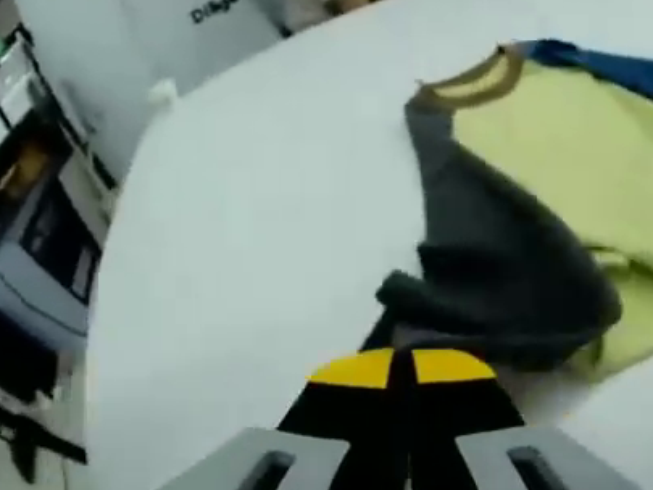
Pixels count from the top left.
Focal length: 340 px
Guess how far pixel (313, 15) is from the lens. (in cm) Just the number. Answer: 106.5
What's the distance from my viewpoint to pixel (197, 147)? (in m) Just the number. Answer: 0.506
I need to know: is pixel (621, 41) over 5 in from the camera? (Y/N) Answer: Y
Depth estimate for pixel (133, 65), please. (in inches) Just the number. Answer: 70.9
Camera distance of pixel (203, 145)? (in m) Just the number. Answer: 0.498
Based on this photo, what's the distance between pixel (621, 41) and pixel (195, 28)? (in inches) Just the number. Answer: 98.3
